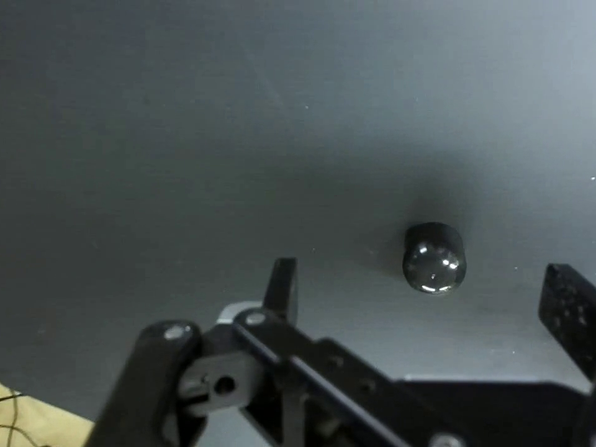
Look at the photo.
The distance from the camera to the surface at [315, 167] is 40.3 centimeters.
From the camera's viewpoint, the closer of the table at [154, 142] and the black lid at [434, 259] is the black lid.
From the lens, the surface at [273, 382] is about 10.3 centimeters away.
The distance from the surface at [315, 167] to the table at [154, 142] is 15.5 centimeters.
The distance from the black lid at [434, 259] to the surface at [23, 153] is 41.6 centimeters.
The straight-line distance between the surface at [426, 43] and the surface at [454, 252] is 16.3 centimeters.
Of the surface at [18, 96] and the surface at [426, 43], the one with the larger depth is the surface at [18, 96].
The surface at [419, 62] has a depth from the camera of 34.8 centimeters.
